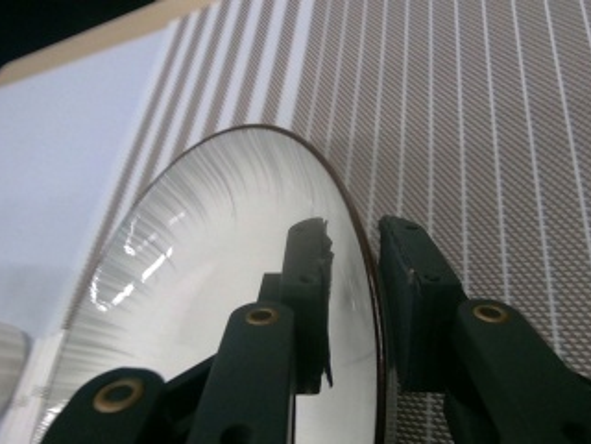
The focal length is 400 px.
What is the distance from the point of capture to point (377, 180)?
0.178 meters

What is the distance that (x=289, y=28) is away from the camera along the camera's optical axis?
0.266 meters

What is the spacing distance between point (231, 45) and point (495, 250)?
0.775ft

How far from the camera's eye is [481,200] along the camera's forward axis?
0.495 ft

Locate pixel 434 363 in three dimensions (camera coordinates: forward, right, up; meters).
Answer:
(0.076, 0.027, -0.027)

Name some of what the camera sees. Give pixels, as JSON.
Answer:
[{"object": "plate", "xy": [229, 222]}]

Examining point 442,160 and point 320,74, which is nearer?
point 442,160

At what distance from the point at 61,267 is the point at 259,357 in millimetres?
256

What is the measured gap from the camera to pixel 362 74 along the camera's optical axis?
0.213 metres

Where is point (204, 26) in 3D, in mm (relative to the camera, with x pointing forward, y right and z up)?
(325, -73, 157)

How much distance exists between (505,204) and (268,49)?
0.189 meters

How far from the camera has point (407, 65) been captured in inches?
7.88

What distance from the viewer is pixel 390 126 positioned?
0.617 feet

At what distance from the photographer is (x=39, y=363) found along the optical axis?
0.226 metres

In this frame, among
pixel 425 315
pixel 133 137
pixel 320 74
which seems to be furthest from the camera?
pixel 133 137

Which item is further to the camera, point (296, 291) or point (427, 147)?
point (427, 147)

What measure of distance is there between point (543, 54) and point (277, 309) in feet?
0.554

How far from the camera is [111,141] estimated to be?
1.031ft
